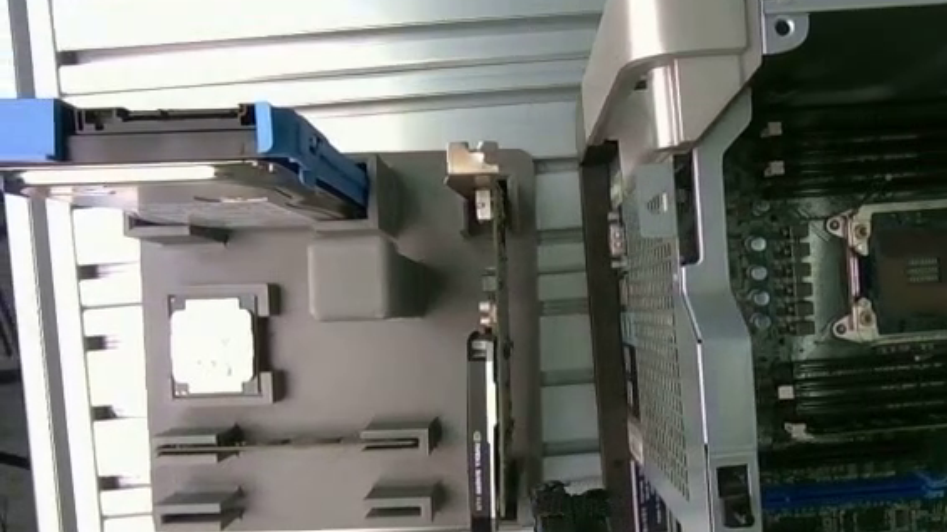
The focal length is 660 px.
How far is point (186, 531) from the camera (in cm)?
34.2
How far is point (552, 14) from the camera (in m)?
0.368
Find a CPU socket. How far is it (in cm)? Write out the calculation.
Pixel: (924, 263)
Edges: (913, 203), (922, 338)
Apparent span = sqrt((922 - 913)^2 + (338 - 203)^2) = 135 px
Real span: about 7.3 cm
Depth = focal length * real span / apparent span = 660 * 7.3 / 135 = 35.7 cm
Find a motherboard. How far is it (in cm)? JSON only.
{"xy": [900, 230], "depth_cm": 35.2}
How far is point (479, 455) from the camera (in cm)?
29.3
